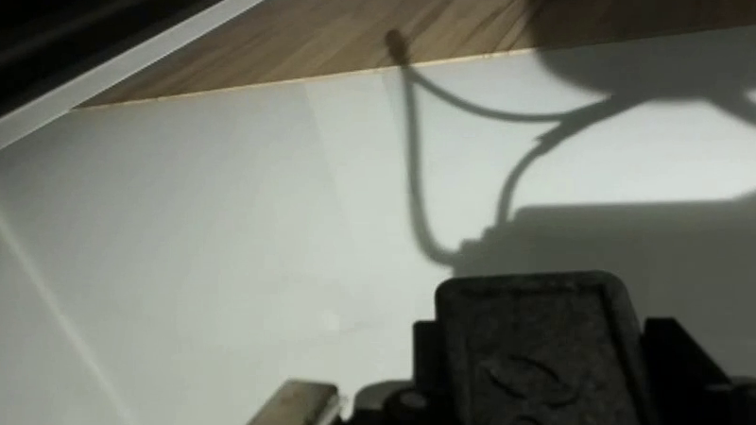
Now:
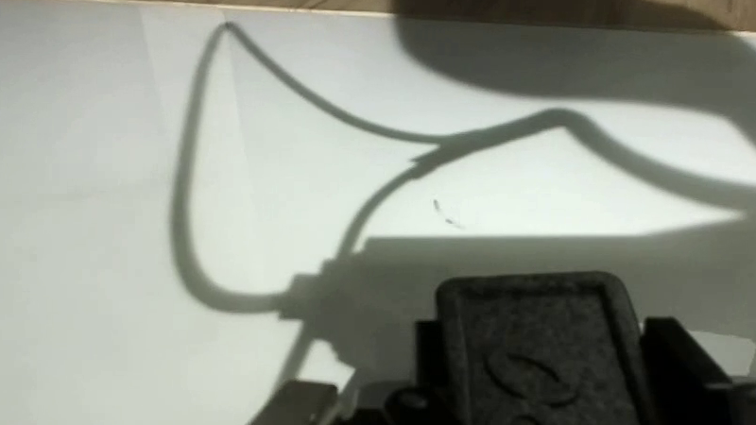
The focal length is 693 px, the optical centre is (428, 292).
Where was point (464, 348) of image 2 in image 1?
on the gripper
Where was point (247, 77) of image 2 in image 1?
[469, 148]
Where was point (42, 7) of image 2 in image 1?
[238, 100]
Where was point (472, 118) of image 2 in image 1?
out of view
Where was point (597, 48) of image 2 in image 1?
out of view
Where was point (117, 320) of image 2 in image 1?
out of view
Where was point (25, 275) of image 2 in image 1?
out of view
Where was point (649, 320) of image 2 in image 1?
on the gripper
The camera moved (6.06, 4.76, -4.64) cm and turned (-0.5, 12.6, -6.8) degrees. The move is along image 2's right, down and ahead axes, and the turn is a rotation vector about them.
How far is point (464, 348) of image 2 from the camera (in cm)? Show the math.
In image 1: it moves with the camera, so can't triangulate
Depth ≈ 15.3 cm
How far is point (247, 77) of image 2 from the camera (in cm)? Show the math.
In image 1: (469, 148)
Lens distortion: small
With the camera's turn undone = (469, 148) rotated by (0.5, -12.6, 6.8) degrees = (333, 137)
Disparity in x = 333 − 247 = 86 px
Pixels from centre = 333 − 428 = -95 px
Depth = (focal length × move right − pixels from centre × move ahead) / disparity = (693 × 6.06 − (-95) × (-4.64)) / 86 = (4199.58 − 440.8) / 86 = 3758.78 / 86 = 43.7 cm
